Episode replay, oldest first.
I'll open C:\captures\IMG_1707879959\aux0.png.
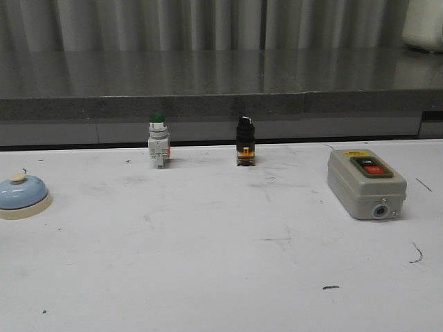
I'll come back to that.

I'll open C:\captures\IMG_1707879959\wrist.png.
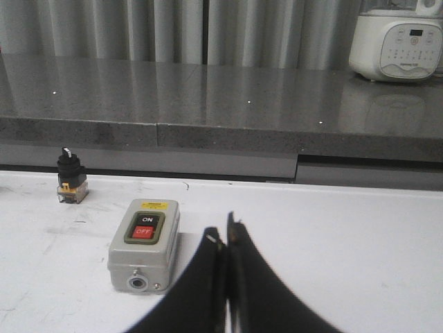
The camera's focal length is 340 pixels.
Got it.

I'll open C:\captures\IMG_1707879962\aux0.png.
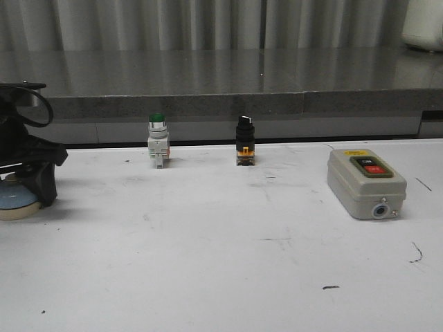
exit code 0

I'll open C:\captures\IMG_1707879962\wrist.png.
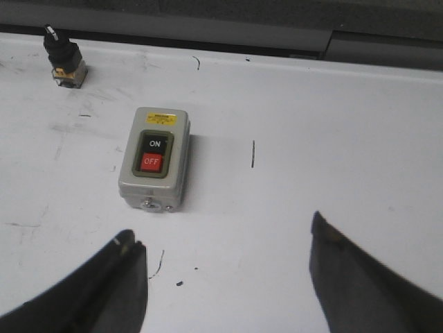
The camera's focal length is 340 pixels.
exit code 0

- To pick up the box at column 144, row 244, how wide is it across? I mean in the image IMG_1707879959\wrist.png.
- 0.066 m.
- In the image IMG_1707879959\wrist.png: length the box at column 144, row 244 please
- 0.105 m.
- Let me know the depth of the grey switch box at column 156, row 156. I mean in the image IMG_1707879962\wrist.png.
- 0.324 m.
